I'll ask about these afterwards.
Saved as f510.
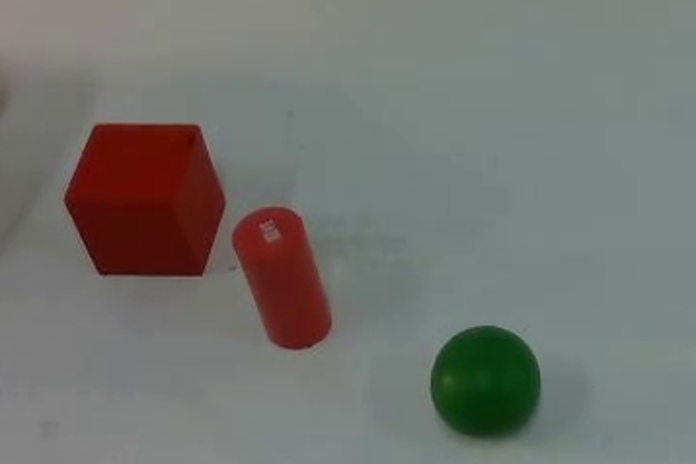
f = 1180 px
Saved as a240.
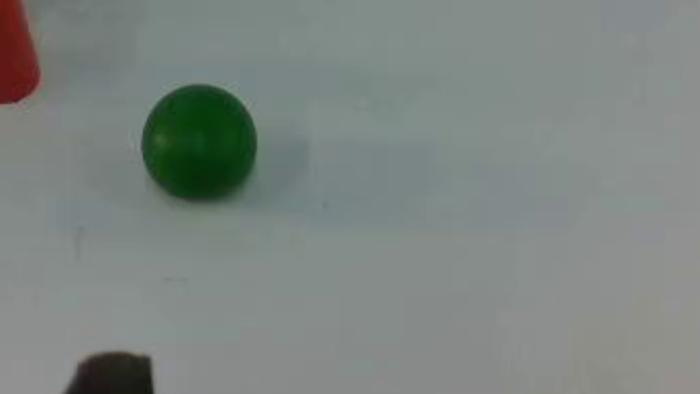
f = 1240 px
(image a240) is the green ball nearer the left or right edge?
left
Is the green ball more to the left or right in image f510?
right
